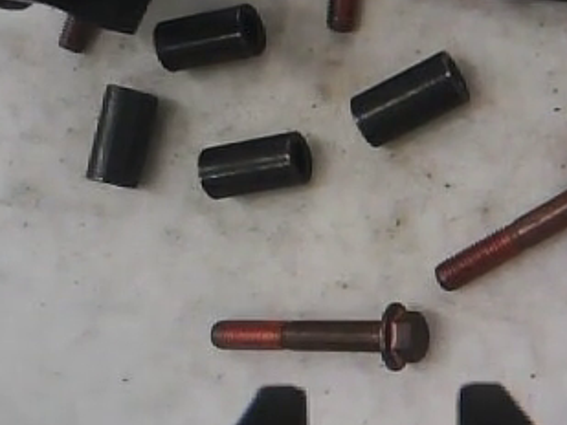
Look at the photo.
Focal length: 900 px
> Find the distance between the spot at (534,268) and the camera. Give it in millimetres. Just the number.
263
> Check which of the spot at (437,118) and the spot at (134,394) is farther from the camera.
spot at (134,394)
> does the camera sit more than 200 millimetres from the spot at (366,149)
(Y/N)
Y
